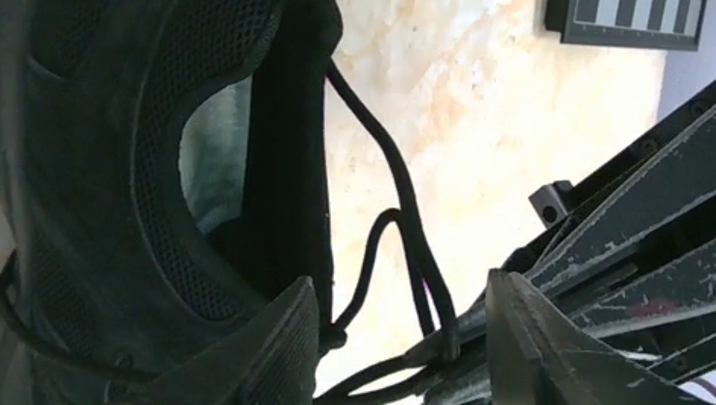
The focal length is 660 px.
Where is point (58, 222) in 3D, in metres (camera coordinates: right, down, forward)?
(-0.079, 0.005, 0.180)

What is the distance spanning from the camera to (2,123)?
0.184 metres

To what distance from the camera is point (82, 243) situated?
180 millimetres

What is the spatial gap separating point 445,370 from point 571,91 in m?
0.413

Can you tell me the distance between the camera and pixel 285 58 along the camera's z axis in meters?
0.188

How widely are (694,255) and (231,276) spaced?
0.122 metres

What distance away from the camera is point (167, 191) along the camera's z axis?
0.171m

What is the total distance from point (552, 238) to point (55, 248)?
5.86 inches

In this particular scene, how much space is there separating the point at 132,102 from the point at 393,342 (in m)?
0.296

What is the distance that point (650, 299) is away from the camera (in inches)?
6.25

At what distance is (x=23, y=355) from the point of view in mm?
214

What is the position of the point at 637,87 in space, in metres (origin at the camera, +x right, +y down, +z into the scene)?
(0.274, -0.113, 0.620)

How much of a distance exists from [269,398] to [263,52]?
0.309 ft

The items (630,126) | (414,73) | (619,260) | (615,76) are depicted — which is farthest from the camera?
(630,126)

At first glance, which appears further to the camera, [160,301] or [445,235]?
[445,235]

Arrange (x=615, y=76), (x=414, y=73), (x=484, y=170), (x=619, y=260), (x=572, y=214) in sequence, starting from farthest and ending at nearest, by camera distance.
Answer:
(x=615, y=76) → (x=484, y=170) → (x=414, y=73) → (x=572, y=214) → (x=619, y=260)

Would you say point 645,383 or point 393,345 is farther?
point 393,345

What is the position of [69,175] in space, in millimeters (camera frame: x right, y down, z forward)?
(-74, -7, 175)

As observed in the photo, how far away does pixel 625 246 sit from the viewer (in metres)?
0.164

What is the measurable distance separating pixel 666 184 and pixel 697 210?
0.010 m

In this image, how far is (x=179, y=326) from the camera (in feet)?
0.612

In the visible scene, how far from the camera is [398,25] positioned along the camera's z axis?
35.0 centimetres

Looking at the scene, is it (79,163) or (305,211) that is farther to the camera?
(305,211)
